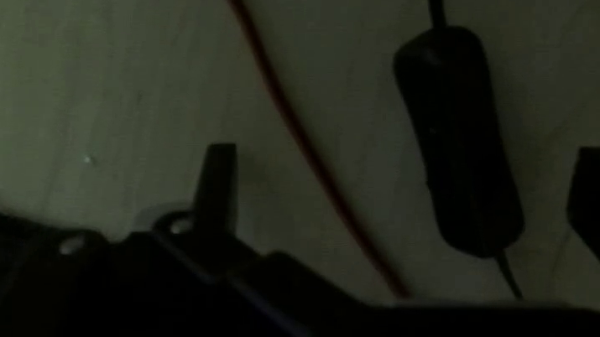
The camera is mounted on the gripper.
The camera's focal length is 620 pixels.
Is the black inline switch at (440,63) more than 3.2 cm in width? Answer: No
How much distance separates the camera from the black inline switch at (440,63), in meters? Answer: 0.145 m
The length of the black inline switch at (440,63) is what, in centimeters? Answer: 6.1 cm
